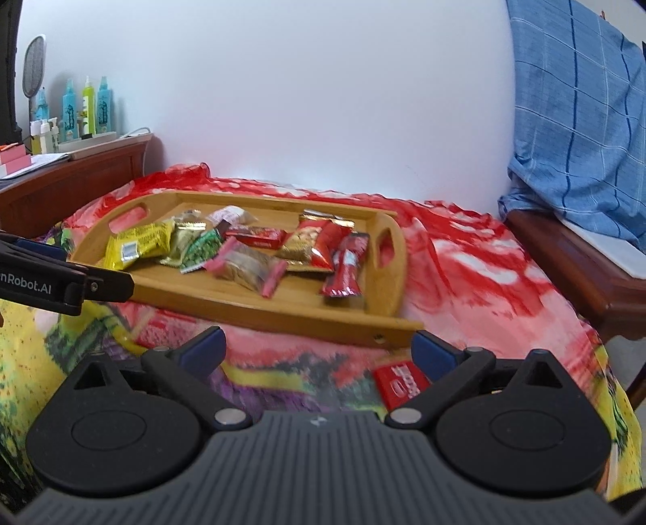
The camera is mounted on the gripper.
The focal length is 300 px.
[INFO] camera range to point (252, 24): 22.0 in
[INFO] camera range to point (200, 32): 22.8 in
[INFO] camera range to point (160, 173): 28.1 in
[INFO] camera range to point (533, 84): 17.4 in
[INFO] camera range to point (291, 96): 24.9 in
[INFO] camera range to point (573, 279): 12.6 in
